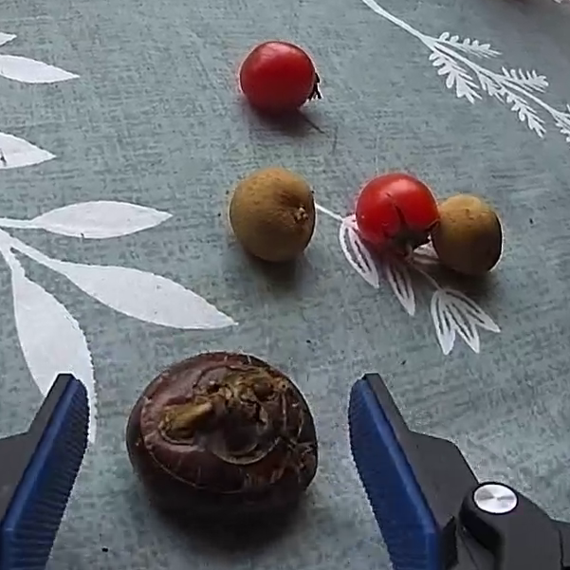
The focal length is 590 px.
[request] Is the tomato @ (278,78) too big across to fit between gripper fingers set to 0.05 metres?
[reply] No.
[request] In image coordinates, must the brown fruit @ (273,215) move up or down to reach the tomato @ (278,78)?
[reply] Up.
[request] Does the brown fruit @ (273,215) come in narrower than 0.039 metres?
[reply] Yes.
